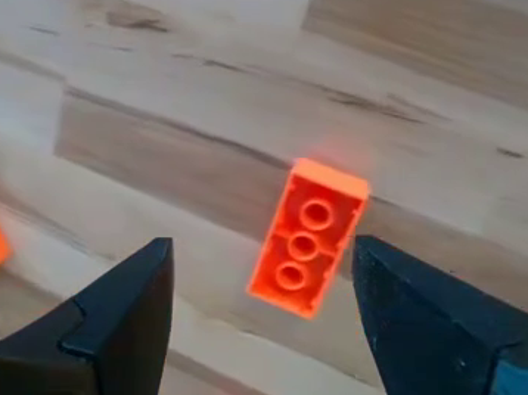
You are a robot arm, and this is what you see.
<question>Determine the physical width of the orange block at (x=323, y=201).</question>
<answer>The true width of the orange block at (x=323, y=201) is 1.3 inches.</answer>
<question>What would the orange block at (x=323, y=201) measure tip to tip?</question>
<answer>Measured along its longest side, the orange block at (x=323, y=201) is about 2.7 inches.</answer>
